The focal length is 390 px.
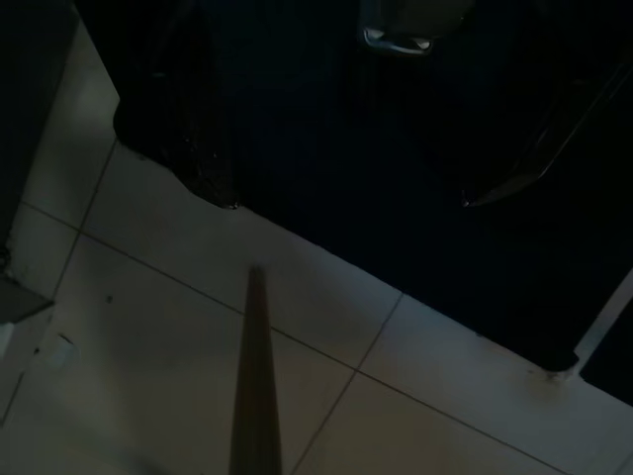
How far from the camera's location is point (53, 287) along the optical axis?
2.456 feet

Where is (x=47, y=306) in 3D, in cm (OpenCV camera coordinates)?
(-51.2, 11.6, 74.2)

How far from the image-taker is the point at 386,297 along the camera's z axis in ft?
2.35

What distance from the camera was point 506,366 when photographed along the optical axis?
731 millimetres

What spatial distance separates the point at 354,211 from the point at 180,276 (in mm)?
341

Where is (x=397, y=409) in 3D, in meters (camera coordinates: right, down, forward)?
(0.157, 0.321, 0.764)

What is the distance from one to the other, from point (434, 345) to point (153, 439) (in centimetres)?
61.0

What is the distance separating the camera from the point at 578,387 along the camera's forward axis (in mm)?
732

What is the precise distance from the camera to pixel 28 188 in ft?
2.33

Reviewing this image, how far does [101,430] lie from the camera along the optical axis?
0.82 m

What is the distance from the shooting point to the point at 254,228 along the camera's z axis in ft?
2.29

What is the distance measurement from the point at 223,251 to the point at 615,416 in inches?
31.60

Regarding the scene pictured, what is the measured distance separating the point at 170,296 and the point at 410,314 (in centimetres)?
44.9

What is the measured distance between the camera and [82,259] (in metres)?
0.73

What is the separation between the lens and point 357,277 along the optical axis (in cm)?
70.9

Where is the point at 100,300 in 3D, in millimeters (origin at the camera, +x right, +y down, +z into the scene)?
(-415, 106, 748)

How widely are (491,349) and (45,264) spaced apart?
0.85 m

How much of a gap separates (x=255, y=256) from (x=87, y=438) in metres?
0.55
